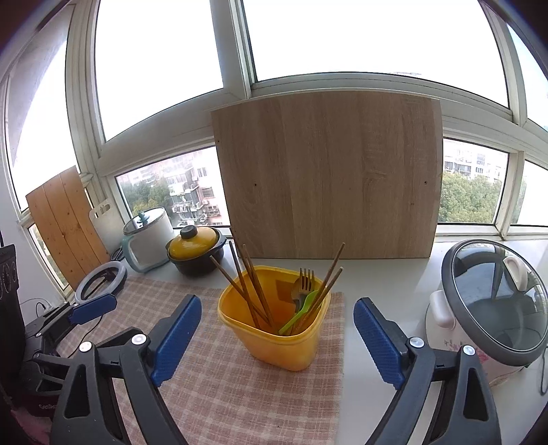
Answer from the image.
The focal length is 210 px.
Need the closer of the spot at pixel 172,254 and the spot at pixel 183,187 to the camera.
Answer:
the spot at pixel 172,254
distance from camera to the spot at pixel 216,403?
Answer:
roughly 26.1 cm
Depth to the spot at pixel 213,191, please.
Answer:
roughly 66.9 cm
Does the spot at pixel 418,181 or the spot at pixel 188,197 sit farther from the camera?
Answer:
the spot at pixel 188,197
Find the real distance, not the image one, between the spot at pixel 213,191 and the spot at pixel 216,403.
Answer:
roughly 60.4 cm
Tell me how far into the scene the spot at pixel 121,292 sits, measured from the camera.
Answer:
roughly 52.4 cm
Estimate the true distance between the spot at pixel 188,197 and the spot at pixel 418,181.
Answer:
roughly 71.1 cm
How far would I have to move to get from the spot at pixel 172,254 to the spot at pixel 121,292 in a straight line?
Answer:
roughly 24.8 cm
